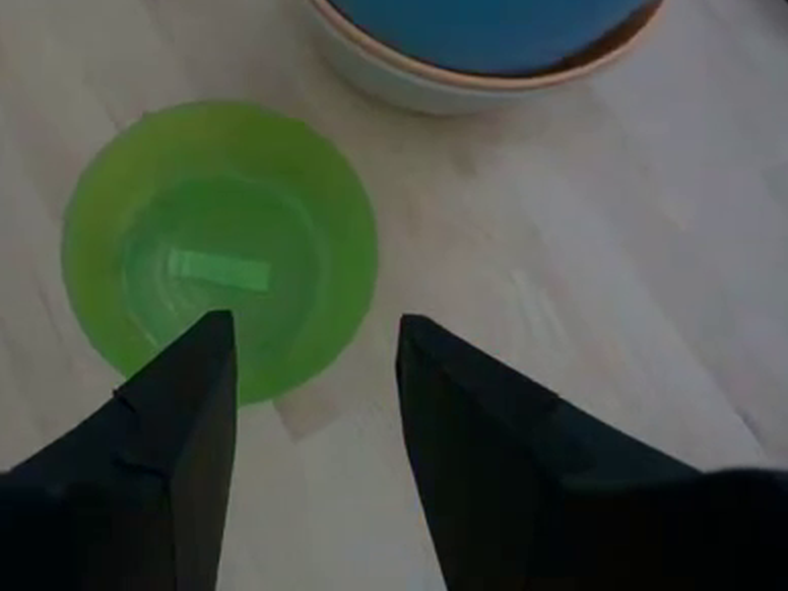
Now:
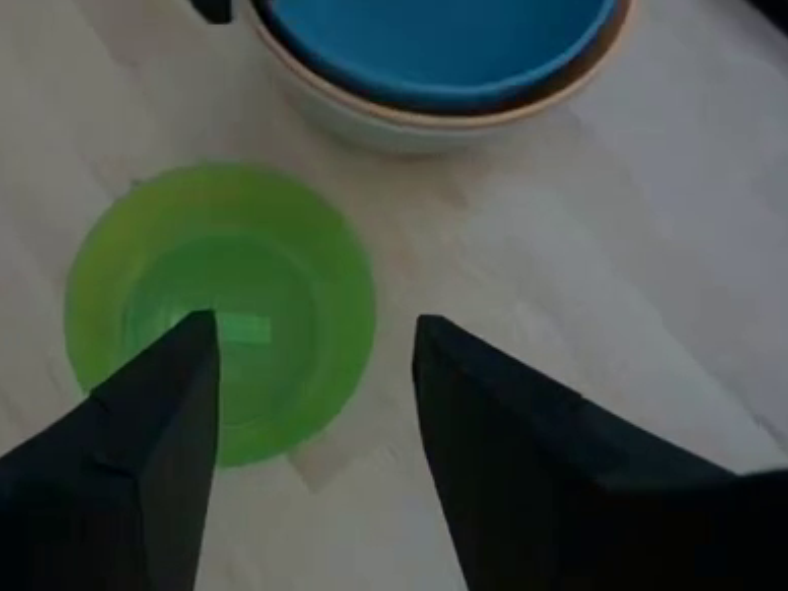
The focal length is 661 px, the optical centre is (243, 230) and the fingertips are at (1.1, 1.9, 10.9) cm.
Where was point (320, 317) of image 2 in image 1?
[320, 268]
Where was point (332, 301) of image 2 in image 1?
[333, 254]
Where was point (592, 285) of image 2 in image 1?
[593, 262]
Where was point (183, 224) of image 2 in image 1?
[190, 162]
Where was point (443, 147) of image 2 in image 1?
[464, 108]
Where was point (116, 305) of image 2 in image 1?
[116, 239]
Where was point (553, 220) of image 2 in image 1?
[563, 194]
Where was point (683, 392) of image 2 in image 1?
[671, 380]
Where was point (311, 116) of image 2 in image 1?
[332, 62]
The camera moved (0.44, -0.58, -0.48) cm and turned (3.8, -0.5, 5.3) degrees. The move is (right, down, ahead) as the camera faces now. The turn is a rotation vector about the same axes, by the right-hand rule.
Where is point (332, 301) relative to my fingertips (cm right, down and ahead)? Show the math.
Same point in image 1: (333, 254)
Lens distortion: small
With the camera's turn undone = (333, 254) rotated by (-3.8, 0.5, -5.3) degrees = (343, 289)
Parallax in y = 289 - 301 = -12 px
Pixels from centre = 289 - 230 = 59 px
Depth = (focal length * move down - pixels from centre * move ahead) / parallax = (661 * (-0.58) - 59 * (-0.48)) / (-12) = (-383.38 - (-28.32)) / (-12) = -355.06 / (-12) = 29.6 cm
Right of the camera = (x - centre x) * depth / focal length = (332 - 243) * 29.6 / 661 = 4.0 cm
Down from the camera = (y - centre y) * depth / focal length = (301 - 230) * 29.6 / 661 = 3.2 cm
From the fingertips = (right, down, depth) - fingertips = (4.0, 3.2, 29.6) - (1.1, 1.9, 10.9) = (2.9, 1.3, 18.7) cm
Would closing now pinch that exact spot? no
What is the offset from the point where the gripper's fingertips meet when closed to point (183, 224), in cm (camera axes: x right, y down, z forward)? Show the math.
Same point in image 1: (190, 162)
Lens distortion: small
With the camera's turn undone = (190, 162) rotated by (-3.8, 0.5, -5.3) degrees = (192, 211)
Parallax in y = 211 - 224 = -13 px
Pixels from centre = 211 - 230 = -19 px
Depth = (focal length * move down - pixels from centre * move ahead) / parallax = (661 * (-0.58) - (-19) * (-0.48)) / (-13) = (-383.38 - 9.12) / (-13) = -392.5 / (-13) = 30.2 cm
Right of the camera = (x - centre x) * depth / focal length = (183 - 243) * 30.2 / 661 = -2.7 cm
Down from the camera = (y - centre y) * depth / focal length = (224 - 230) * 30.2 / 661 = -0.3 cm
From the fingertips = (right, down, depth) - fingertips = (-2.7, -0.3, 30.2) - (1.1, 1.9, 10.9) = (-3.8, -2.2, 19.3) cm
Would closing now pinch that exact spot? no
